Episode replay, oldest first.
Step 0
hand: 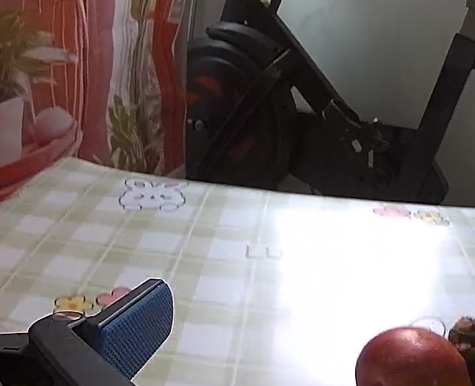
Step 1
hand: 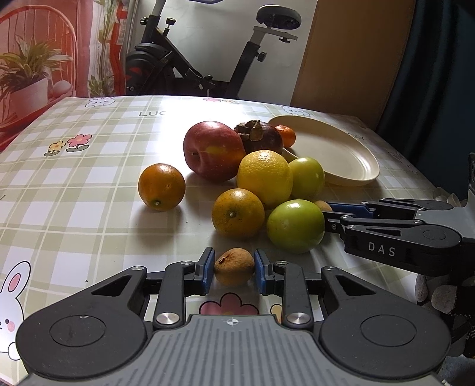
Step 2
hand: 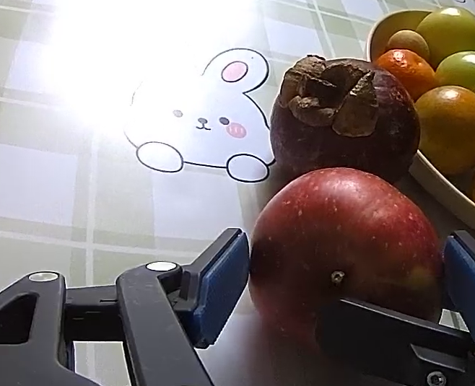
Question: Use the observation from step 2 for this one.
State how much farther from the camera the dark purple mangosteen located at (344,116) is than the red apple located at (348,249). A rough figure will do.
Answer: From the viewpoint, the dark purple mangosteen located at (344,116) is farther than the red apple located at (348,249) by approximately 0.05 metres.

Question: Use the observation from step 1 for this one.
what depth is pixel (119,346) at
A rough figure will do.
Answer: The distance from the camera to pixel (119,346) comes out to 0.04 metres.

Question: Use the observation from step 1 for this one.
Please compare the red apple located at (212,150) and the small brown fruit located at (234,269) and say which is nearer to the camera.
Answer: From the camera's viewpoint, the closer of the red apple located at (212,150) and the small brown fruit located at (234,269) is the small brown fruit.

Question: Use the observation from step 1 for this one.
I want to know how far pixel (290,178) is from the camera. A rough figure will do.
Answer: Along the camera's viewing axis, pixel (290,178) is 0.20 metres out.

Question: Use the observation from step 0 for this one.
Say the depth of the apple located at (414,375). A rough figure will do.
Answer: The image puts the apple located at (414,375) at a depth of 0.25 metres.

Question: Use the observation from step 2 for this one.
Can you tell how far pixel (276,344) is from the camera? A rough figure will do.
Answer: Pixel (276,344) lies at roughly 0.18 metres from the camera.

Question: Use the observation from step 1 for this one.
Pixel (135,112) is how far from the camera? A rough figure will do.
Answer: The estimated depth of pixel (135,112) from the camera is 0.37 metres.

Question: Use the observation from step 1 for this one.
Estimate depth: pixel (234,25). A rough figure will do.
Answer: Pixel (234,25) is at a depth of 1.02 metres.

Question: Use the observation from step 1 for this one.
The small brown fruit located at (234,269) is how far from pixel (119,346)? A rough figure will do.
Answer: Between pixel (119,346) and the small brown fruit located at (234,269), the distance is 0.10 metres.

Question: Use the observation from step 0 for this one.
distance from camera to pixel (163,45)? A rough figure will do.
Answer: Relative to the camera, pixel (163,45) sits at a depth of 1.19 metres.

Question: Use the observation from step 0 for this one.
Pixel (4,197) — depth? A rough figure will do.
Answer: From the look of it, pixel (4,197) is 0.68 metres from the camera.

